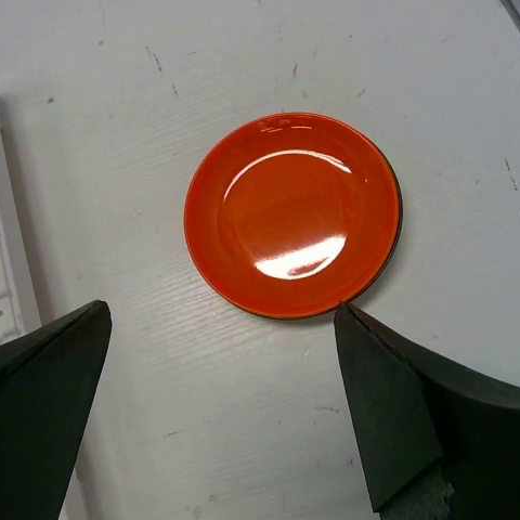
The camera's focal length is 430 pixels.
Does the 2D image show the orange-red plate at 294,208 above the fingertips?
Yes.
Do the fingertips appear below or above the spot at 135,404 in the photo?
The fingertips appear above the spot at 135,404 in the photo.
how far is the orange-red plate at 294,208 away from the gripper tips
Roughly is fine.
My estimate: 19 cm.
